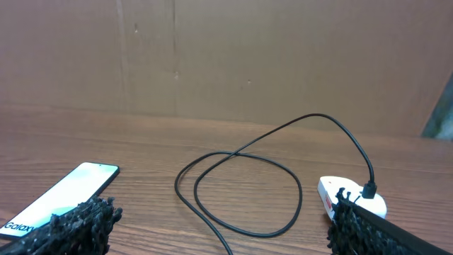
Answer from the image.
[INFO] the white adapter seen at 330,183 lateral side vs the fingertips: right
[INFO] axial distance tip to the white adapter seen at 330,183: 231 mm
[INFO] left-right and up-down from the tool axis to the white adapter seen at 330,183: right: 172 mm, down: 168 mm
